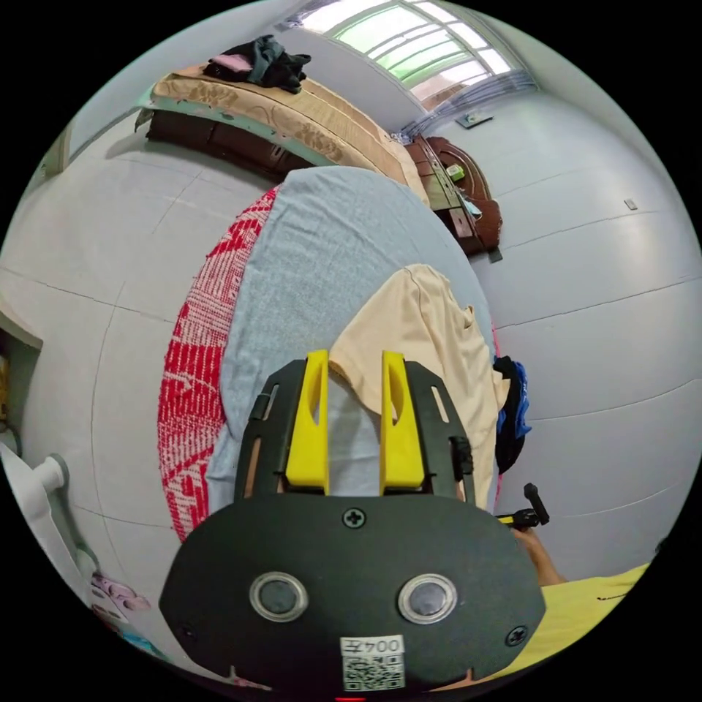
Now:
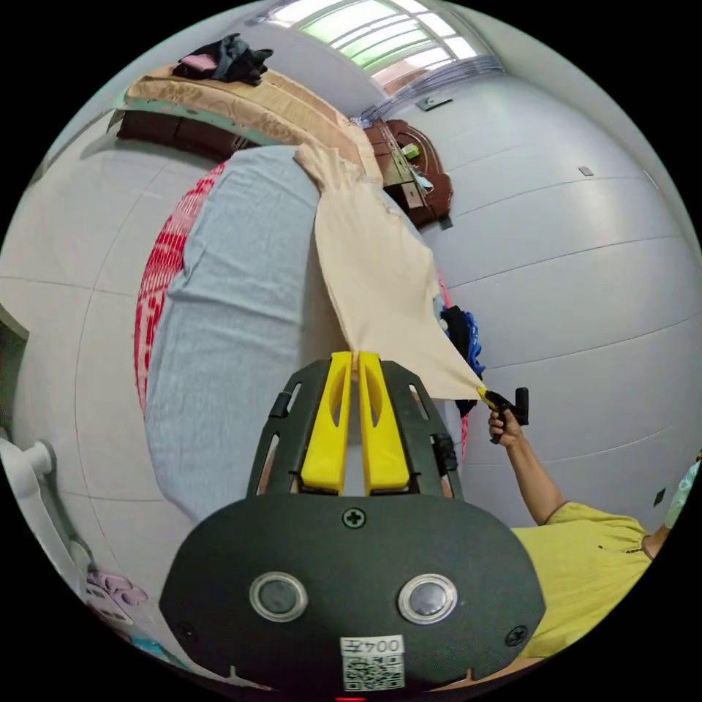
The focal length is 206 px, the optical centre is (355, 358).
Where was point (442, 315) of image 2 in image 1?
[494, 367]
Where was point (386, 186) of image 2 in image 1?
[434, 211]
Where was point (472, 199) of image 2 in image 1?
[522, 230]
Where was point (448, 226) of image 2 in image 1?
[497, 259]
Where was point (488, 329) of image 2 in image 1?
[535, 377]
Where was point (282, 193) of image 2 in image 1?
[359, 246]
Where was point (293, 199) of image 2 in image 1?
[372, 255]
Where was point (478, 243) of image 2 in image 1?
[529, 280]
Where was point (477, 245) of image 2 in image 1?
[529, 283]
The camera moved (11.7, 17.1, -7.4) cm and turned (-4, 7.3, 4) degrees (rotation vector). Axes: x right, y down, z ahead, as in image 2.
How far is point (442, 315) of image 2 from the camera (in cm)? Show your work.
Same point in image 1: (494, 367)
Lens distortion: too large to triangulate
Estimated depth ≈ 102.0 cm
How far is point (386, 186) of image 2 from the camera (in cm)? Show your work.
Same point in image 1: (434, 211)
Lens distortion: too large to triangulate
Estimated depth ≈ 155.0 cm
